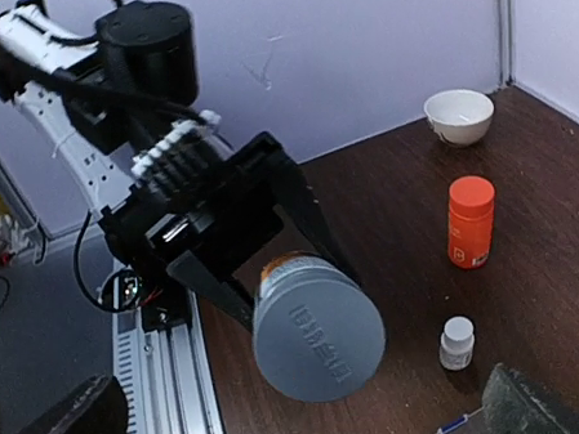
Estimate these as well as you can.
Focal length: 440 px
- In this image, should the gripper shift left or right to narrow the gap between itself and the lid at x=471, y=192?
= right
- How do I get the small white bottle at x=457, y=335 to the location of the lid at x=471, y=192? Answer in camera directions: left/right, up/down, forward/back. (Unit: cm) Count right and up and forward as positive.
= (+4.1, +13.2, +8.3)
